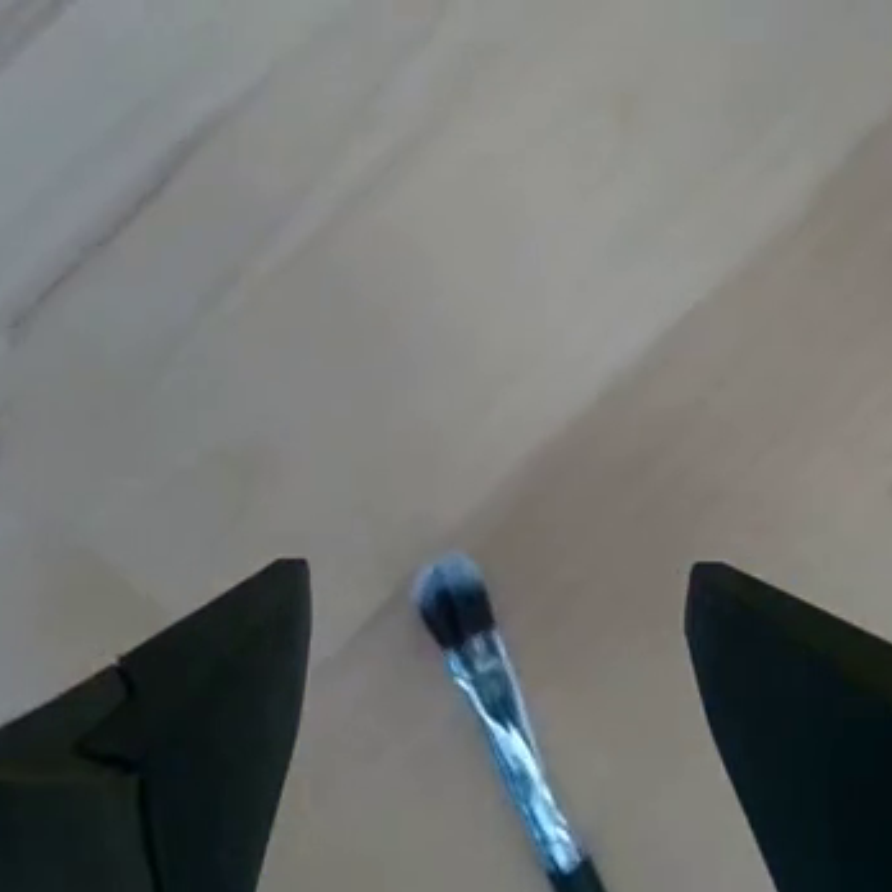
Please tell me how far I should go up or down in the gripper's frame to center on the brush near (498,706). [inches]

The gripper's vertical error to the brush near (498,706), expressed in its own frame, is 1.1 in down.

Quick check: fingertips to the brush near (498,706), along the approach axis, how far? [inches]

The along-axis distance from the fingertips to the brush near (498,706) works out to 0.5 in.

